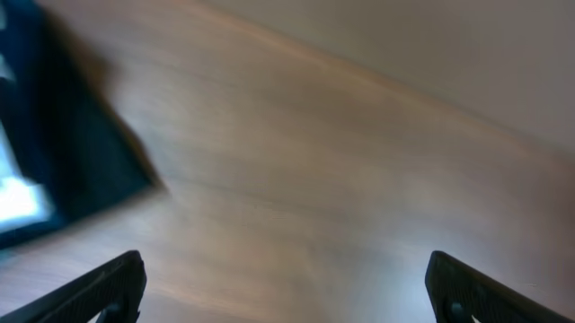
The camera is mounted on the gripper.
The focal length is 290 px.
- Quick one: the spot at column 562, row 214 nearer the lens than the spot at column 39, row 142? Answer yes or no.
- no
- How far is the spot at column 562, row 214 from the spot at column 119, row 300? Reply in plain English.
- I'd say 68.5 centimeters.
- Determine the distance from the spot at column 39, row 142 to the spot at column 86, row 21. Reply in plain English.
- About 19.7 centimeters, straight-line.
